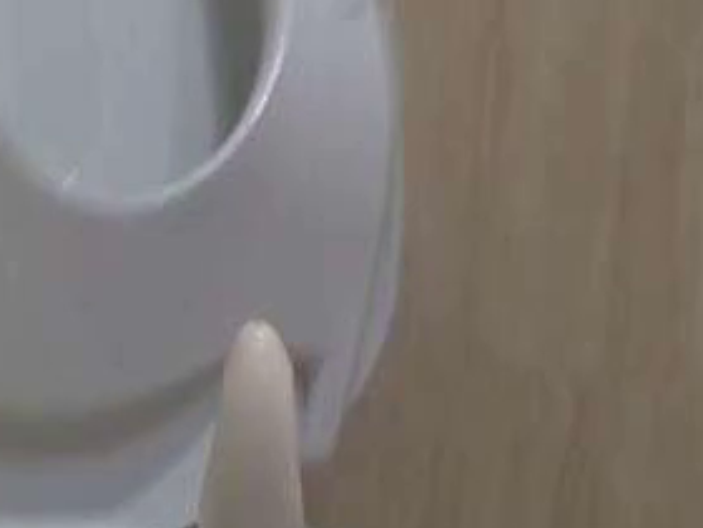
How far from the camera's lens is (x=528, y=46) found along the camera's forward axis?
774 mm

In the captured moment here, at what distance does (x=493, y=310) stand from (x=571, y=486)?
13.3cm

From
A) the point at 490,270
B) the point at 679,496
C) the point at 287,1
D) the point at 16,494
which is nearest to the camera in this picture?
the point at 16,494

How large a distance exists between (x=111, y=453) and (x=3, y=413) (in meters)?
0.05

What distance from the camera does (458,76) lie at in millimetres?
816

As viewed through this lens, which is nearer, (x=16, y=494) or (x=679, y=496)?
(x=16, y=494)

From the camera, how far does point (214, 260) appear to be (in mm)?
352

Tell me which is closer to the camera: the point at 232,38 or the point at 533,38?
the point at 232,38

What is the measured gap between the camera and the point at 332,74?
42.3 centimetres

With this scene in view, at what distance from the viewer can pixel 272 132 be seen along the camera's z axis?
0.38 meters

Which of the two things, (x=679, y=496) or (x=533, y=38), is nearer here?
(x=679, y=496)

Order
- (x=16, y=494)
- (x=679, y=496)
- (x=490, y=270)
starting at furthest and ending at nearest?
1. (x=490, y=270)
2. (x=679, y=496)
3. (x=16, y=494)

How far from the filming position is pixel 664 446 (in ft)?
2.15

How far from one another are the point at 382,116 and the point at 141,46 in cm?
13.2

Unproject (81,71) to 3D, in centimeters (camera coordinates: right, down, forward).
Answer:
(-13.5, -7.2, 38.8)

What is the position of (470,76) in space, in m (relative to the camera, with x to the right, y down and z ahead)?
(0.106, -0.132, 0.806)

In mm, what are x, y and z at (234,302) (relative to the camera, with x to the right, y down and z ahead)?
(-55, 13, 362)

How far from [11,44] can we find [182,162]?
100mm

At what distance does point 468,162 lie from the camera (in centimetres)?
79.4

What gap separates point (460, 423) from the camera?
0.76 m

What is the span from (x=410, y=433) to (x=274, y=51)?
0.45 meters

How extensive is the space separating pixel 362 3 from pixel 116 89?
13.8cm

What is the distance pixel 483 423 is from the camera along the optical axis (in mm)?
746
